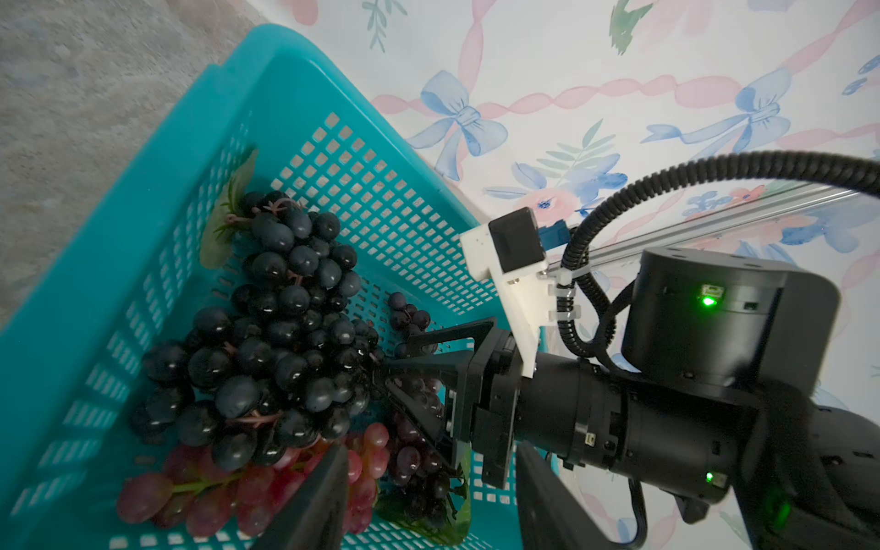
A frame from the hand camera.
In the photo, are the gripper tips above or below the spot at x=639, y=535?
Above.
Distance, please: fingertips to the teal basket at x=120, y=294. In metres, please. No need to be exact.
0.10 meters.
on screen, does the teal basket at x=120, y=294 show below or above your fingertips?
Above.
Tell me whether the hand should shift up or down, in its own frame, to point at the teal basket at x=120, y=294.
Up.
